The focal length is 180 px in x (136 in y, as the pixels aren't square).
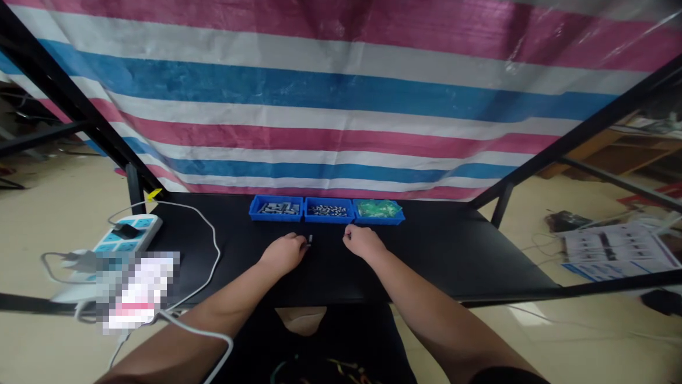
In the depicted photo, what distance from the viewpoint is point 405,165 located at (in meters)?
0.550

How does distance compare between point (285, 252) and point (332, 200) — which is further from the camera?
point (332, 200)

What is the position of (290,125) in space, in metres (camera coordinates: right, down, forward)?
(-0.112, -0.195, 0.391)

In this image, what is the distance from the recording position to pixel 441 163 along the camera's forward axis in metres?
0.574

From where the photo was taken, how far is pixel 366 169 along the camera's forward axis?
21.96 inches

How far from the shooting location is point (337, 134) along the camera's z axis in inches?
17.18

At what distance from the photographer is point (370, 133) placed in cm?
45.6

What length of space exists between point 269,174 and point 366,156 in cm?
28.4

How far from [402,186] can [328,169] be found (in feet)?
0.921

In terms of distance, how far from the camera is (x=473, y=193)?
0.795 metres

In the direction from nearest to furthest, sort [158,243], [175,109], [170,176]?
[175,109] → [158,243] → [170,176]

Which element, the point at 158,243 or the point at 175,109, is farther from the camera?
the point at 158,243

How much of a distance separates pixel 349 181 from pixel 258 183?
0.291 m

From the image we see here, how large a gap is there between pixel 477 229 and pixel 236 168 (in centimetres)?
88.2

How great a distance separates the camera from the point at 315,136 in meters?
0.432

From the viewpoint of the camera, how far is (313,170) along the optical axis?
533mm

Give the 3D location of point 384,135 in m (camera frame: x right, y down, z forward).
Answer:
(0.104, -0.184, 0.466)

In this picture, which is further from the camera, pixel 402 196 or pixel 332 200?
pixel 402 196

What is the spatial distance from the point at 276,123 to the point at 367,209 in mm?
388

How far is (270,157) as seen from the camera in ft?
1.518

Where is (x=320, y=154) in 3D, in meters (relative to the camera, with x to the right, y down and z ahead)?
(-0.056, -0.132, 0.486)

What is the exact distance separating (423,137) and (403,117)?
0.096 metres

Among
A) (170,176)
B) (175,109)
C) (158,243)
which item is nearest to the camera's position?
(175,109)
